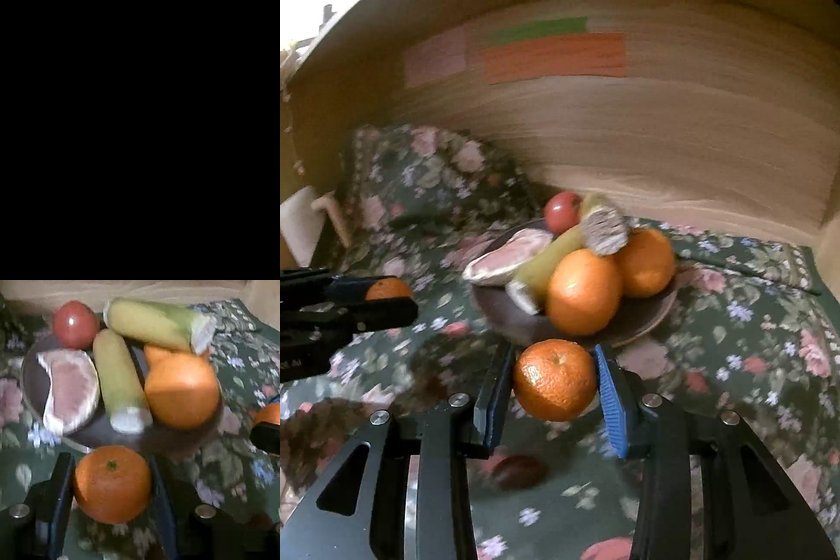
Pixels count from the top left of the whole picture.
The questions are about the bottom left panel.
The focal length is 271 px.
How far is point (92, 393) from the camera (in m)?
0.215
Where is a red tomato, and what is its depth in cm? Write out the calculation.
Pixel: (74, 324)
Endpoints: (63, 347), (86, 305)
Size in pixels = √((86 - 63)² + (347 - 305)²) = 48 px
Real size ≈ 4.8 cm
Distance from the camera = focal length · real size / size in pixels = 271 · 4.8 / 48 = 27.1 cm
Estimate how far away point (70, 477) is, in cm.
10.4
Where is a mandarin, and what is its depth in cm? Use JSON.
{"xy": [112, 484], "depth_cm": 9.7}
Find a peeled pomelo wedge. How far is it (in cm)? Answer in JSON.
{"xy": [71, 393], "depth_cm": 20.8}
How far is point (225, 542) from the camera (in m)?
0.062
